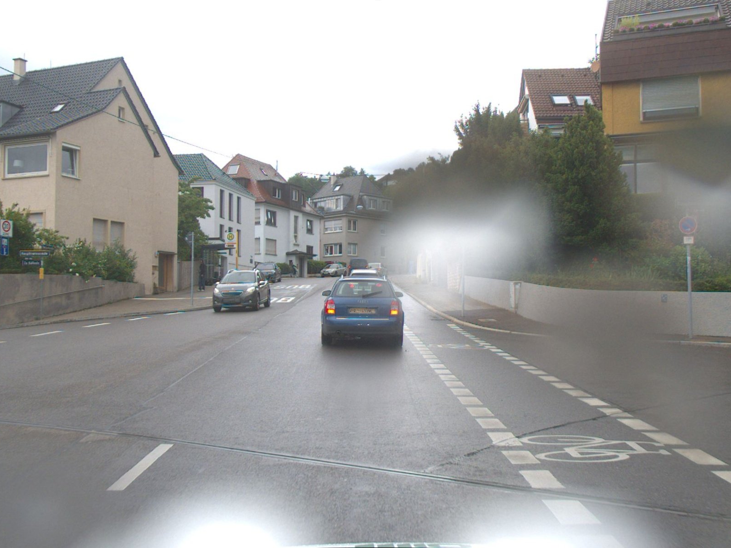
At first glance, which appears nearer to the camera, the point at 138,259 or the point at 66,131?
the point at 66,131

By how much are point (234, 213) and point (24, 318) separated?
38430 millimetres

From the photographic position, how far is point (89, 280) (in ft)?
98.8

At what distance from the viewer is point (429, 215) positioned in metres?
47.2

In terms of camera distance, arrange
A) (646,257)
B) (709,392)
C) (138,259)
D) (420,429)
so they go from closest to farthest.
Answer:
(420,429) < (709,392) < (646,257) < (138,259)

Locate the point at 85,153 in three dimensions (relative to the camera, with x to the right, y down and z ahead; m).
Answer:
(-12.86, -5.30, 34.08)

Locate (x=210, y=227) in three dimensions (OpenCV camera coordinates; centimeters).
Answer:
(-1294, -371, 6194)

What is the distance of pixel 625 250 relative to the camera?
2272 cm

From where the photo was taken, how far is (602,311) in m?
20.6

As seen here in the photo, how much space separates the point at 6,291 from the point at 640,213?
76.0 feet

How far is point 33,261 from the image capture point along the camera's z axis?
2851 centimetres

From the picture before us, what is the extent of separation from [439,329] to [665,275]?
6656mm

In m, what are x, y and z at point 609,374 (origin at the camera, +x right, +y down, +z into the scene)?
(3.84, 1.51, 11.58)

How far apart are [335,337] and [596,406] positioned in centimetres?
676

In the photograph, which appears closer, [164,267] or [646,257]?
[646,257]

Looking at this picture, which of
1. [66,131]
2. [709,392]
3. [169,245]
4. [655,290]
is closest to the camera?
[709,392]

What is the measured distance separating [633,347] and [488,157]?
52.0 ft

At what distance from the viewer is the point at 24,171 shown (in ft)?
114

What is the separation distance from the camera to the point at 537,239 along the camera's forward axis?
24016 mm

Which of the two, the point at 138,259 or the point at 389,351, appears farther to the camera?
the point at 138,259

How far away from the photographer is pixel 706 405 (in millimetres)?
8818

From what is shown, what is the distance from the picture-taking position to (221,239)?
57.8 metres

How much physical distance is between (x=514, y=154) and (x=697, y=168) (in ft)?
29.7
